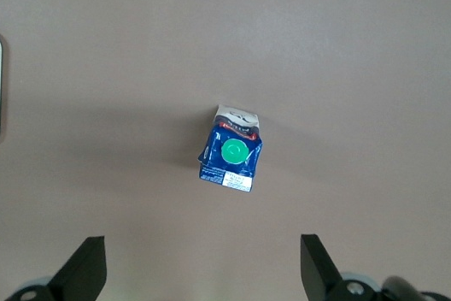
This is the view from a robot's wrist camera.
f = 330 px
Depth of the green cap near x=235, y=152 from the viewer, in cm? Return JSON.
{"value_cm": 43.2}
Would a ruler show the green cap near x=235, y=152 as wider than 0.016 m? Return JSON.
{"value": true}
